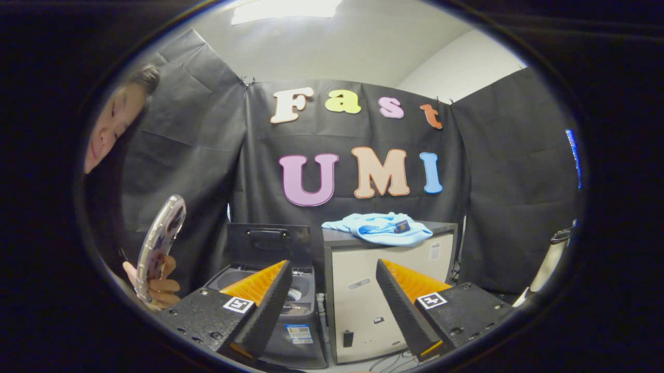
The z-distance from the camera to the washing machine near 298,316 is 12.1 inches.
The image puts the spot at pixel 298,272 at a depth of 21.1 inches.
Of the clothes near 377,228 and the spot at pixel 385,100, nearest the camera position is the clothes near 377,228.
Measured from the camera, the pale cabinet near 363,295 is 13.2 inches away.
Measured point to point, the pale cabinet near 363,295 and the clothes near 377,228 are 7.8 inches apart.
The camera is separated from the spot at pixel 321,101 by 34.6 inches.
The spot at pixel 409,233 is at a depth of 13.1 inches.
